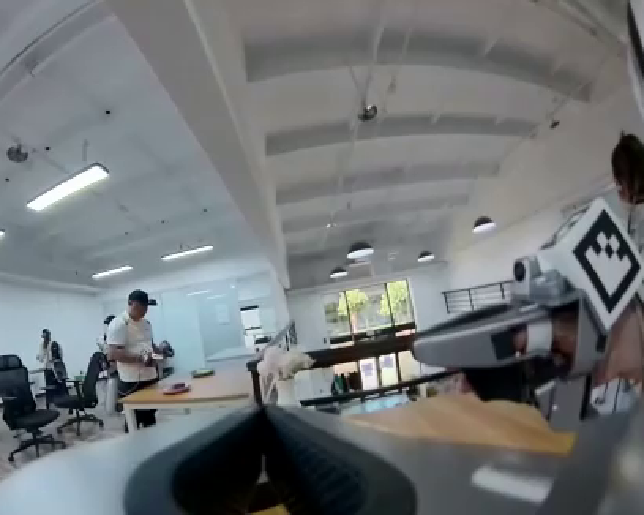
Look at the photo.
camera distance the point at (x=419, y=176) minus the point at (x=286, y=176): 76 centimeters
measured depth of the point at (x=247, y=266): 551 centimeters
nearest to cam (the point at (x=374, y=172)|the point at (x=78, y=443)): the point at (x=78, y=443)
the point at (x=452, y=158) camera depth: 494 centimeters
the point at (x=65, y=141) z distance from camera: 167 centimeters
